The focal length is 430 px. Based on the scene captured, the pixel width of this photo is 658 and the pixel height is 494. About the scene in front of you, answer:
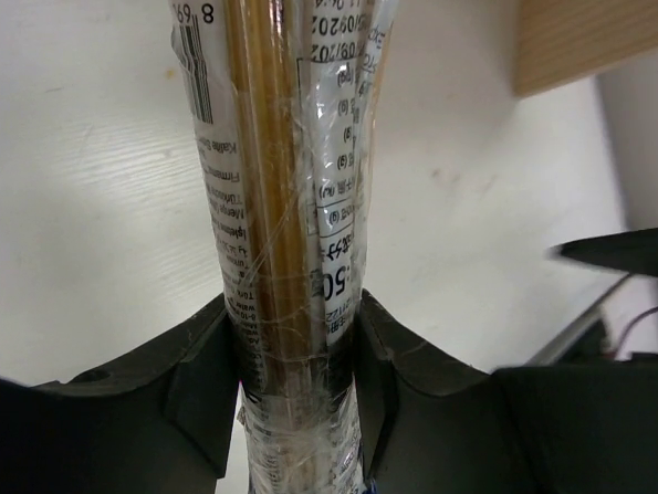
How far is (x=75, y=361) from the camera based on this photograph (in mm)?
283

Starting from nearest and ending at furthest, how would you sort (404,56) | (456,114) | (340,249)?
(340,249), (404,56), (456,114)

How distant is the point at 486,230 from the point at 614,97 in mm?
389

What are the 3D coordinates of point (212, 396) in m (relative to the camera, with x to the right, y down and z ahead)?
(-0.025, 0.033, 0.094)

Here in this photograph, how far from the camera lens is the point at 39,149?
274mm

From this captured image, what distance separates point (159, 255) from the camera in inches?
12.37

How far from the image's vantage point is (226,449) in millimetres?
108

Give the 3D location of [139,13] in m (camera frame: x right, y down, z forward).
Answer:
(-0.137, -0.169, 0.309)

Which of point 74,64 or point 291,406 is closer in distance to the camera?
point 291,406

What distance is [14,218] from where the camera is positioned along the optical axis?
267mm

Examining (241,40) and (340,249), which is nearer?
(241,40)

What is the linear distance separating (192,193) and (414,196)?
0.749 feet

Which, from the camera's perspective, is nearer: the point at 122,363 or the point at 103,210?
the point at 122,363

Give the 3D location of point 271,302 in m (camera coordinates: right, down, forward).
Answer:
(-0.013, 0.013, 0.100)

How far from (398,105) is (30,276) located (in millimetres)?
353

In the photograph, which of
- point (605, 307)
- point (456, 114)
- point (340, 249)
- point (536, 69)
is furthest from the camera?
point (605, 307)

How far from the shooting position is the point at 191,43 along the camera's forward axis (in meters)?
0.075

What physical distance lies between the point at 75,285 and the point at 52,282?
0.54 inches

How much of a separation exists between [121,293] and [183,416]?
10.10 inches

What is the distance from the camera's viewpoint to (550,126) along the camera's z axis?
58.9 cm

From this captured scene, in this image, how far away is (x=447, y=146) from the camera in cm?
48.0

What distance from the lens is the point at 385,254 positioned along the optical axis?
428mm

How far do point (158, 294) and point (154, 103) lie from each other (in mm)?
140
